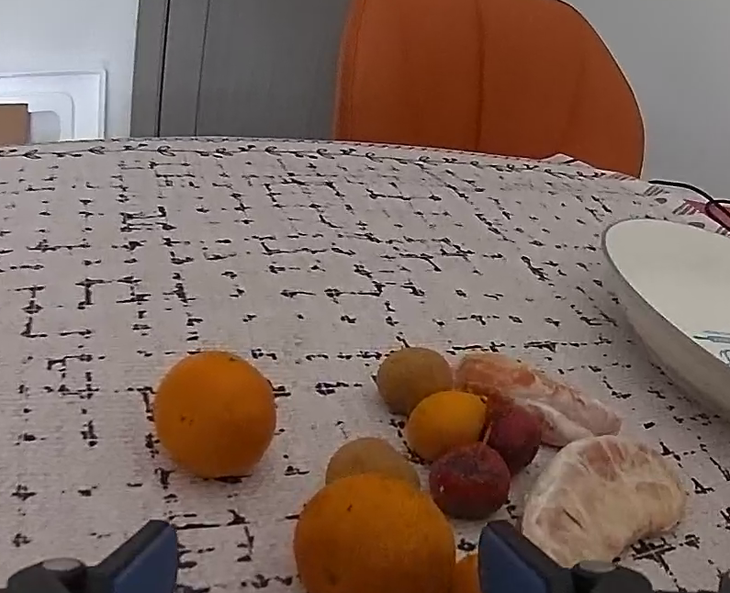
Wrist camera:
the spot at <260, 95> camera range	65.7 inches
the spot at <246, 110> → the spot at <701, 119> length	42.4 inches
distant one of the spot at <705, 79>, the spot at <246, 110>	The spot at <246, 110>
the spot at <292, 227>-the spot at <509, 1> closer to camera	The spot at <292, 227>
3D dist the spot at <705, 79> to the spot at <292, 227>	40.8 inches
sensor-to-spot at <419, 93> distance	30.4 inches
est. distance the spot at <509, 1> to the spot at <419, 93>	9.2 inches
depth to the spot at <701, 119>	43.4 inches
